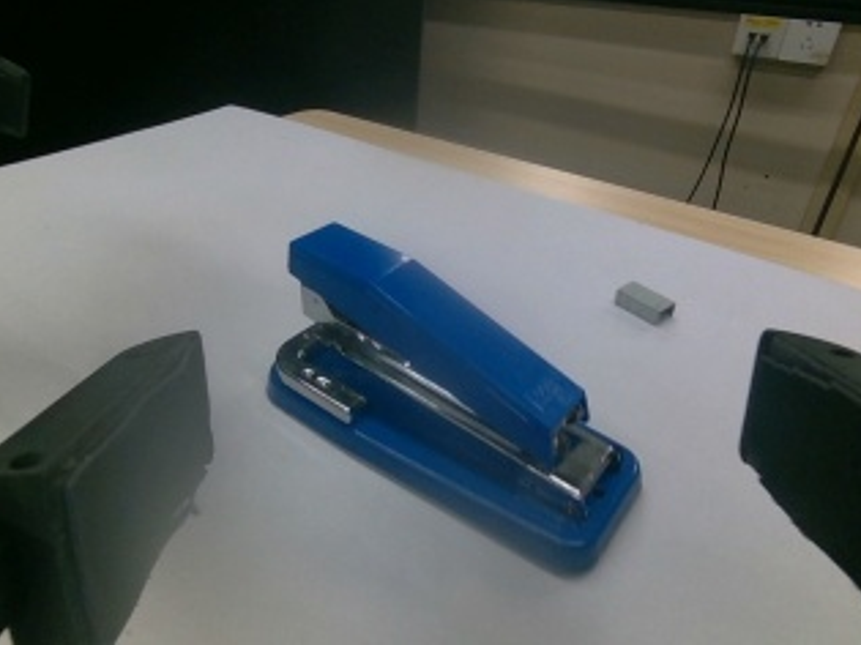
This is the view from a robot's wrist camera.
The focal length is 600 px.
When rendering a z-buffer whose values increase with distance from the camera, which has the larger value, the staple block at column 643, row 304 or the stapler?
The staple block.
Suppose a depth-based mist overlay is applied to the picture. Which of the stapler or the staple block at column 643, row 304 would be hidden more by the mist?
The staple block.
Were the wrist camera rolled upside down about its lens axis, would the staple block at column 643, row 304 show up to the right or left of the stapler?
Left.
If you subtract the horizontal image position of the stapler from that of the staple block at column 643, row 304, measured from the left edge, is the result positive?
Yes.
